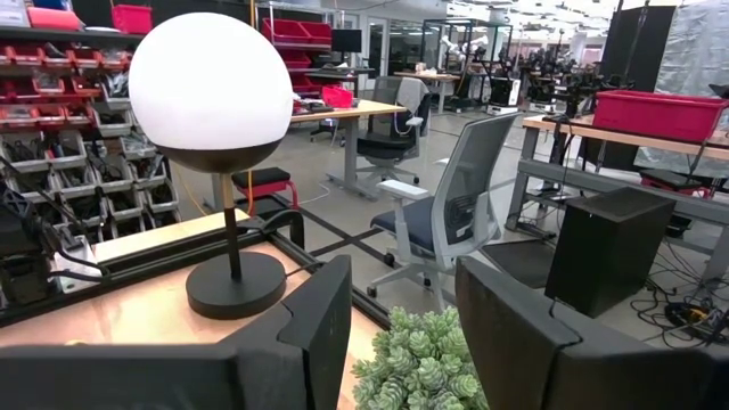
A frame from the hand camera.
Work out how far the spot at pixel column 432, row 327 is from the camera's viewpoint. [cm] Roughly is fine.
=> About 34 cm.
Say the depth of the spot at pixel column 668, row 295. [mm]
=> It's about 2059 mm away.
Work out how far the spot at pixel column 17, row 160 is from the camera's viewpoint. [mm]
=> It's 1610 mm away.
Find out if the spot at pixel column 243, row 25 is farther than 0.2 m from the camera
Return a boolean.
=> true
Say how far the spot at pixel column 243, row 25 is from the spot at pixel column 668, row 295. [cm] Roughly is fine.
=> Around 257 cm, point to point.
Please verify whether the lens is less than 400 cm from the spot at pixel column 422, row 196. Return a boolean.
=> true
